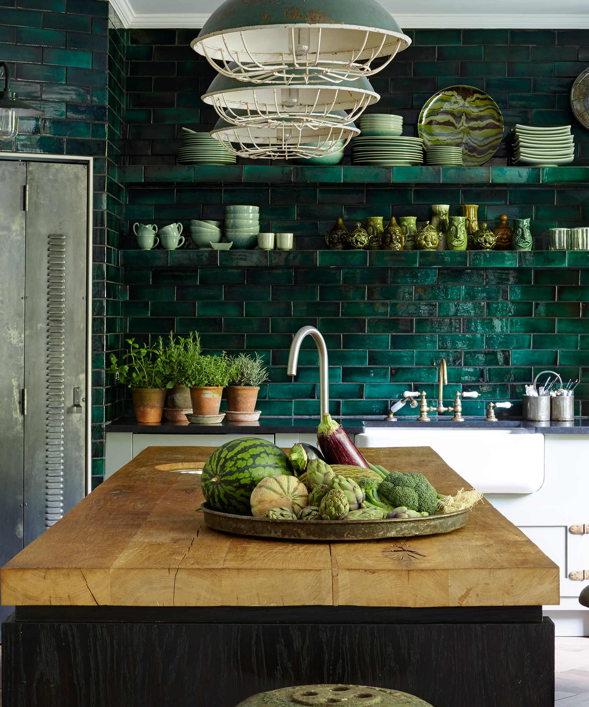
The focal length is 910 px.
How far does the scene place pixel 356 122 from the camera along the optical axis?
16.0 feet

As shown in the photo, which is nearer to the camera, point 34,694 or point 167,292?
point 34,694

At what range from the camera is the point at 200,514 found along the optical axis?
2.05m

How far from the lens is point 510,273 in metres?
5.08

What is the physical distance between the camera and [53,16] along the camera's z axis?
4393 millimetres

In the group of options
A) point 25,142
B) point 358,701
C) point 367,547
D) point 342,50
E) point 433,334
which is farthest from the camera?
point 433,334

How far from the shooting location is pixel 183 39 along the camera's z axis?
5027mm

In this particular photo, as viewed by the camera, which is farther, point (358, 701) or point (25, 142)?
point (25, 142)

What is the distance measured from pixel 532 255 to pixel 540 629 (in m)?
3.48

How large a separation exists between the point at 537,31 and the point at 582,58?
29 centimetres

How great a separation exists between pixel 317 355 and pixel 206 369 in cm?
82

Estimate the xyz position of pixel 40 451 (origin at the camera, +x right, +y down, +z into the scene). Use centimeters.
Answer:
(-121, 47, 430)

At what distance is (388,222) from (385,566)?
3.68 metres

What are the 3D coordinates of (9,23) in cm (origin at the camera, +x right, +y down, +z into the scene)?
(-135, -156, 434)

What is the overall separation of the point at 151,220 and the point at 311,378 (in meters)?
1.24

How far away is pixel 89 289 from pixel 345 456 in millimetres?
2524

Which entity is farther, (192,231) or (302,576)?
(192,231)

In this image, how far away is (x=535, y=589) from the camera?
1.53 m

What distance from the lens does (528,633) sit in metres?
1.56

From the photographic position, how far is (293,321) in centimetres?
506

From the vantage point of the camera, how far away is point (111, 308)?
4.65m

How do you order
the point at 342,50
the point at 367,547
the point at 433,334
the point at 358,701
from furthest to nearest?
the point at 433,334
the point at 342,50
the point at 367,547
the point at 358,701

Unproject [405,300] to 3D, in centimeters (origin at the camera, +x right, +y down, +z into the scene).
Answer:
(61, -29, 507)
